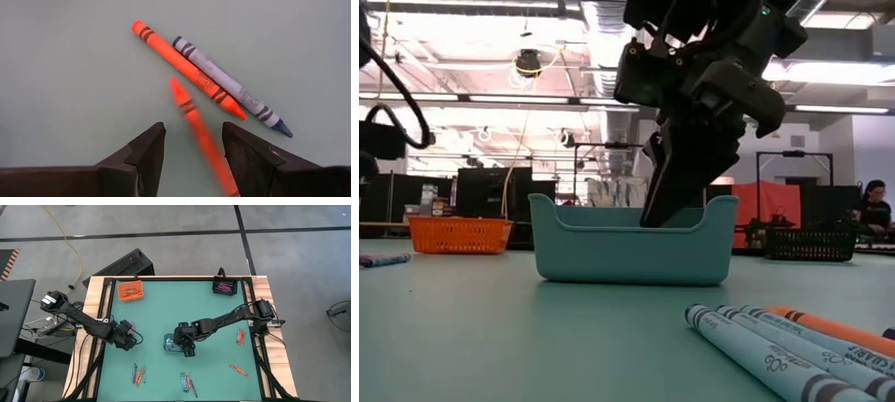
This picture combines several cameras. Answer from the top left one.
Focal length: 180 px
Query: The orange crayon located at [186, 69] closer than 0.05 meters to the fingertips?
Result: Yes.
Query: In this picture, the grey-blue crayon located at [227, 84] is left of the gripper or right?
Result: right
